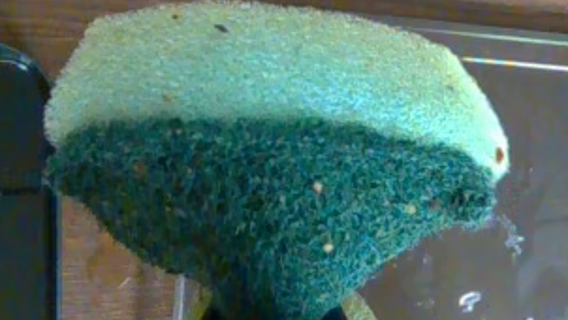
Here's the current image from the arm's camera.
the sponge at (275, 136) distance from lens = 7 centimetres.
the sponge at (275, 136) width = 5 centimetres.
